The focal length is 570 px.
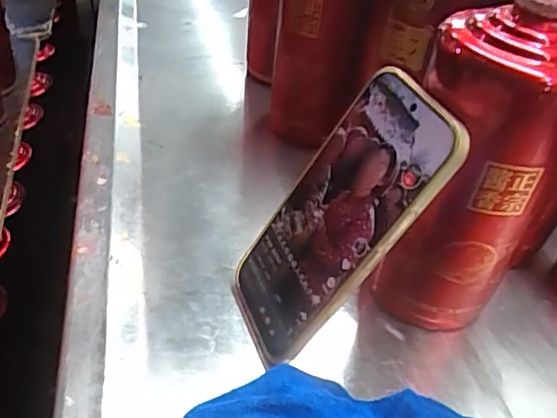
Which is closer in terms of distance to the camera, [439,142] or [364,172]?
[439,142]

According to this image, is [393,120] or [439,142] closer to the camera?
[439,142]

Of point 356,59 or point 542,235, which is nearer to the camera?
point 542,235

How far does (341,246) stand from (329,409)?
0.081 m

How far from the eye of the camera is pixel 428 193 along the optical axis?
0.842 feet

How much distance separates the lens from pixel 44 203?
1082 mm

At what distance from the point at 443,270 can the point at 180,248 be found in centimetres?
17.4

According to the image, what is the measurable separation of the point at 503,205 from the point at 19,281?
0.730 m

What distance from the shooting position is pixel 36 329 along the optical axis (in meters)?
0.734

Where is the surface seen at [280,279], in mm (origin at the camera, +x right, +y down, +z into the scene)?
(1, 41, 326)

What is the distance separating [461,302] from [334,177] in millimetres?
106

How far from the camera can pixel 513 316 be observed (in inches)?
14.43

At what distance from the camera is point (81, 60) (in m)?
1.147

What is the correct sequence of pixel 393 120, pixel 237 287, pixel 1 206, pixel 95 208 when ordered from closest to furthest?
1. pixel 393 120
2. pixel 237 287
3. pixel 95 208
4. pixel 1 206

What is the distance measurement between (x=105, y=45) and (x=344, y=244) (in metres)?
0.416

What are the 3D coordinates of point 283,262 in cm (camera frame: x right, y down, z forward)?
(0.3, 3.1, 32.6)

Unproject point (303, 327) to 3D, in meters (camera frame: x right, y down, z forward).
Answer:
(0.013, 0.063, 0.299)

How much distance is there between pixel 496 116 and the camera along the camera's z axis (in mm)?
268

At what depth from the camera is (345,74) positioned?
44.7 centimetres

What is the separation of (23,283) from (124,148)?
445 mm

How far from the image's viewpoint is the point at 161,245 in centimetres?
38.6

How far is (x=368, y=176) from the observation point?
288 millimetres

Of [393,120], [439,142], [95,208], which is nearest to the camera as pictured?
[439,142]
